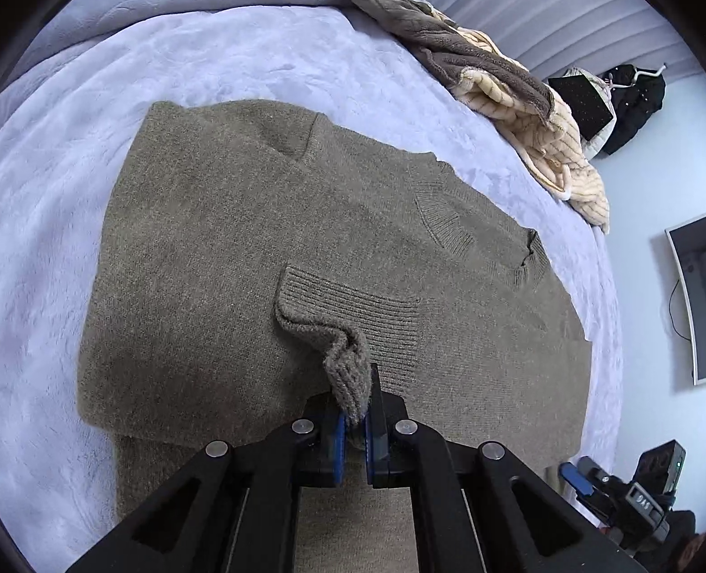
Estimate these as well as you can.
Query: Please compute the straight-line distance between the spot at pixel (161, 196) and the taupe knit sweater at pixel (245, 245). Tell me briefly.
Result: 0.046 m or so.
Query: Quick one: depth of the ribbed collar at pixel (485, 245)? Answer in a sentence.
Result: That's 0.202 m.
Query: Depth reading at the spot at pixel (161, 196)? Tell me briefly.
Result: Close to 0.096 m.
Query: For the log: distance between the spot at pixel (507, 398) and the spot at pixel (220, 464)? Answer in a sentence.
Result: I get 0.188 m.
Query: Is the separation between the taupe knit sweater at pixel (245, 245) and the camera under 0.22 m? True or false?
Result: true
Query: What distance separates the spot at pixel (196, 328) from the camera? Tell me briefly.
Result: 0.094 m or so.
